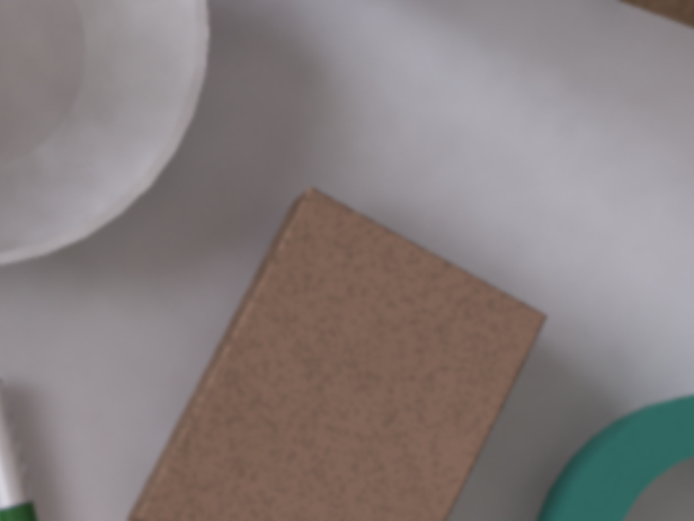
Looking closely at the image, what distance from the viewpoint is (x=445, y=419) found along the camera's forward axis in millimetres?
622

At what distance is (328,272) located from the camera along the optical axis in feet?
2.038

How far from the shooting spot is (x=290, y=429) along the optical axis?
2.013 ft

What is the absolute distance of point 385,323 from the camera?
0.622 metres

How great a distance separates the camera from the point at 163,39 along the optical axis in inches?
24.68
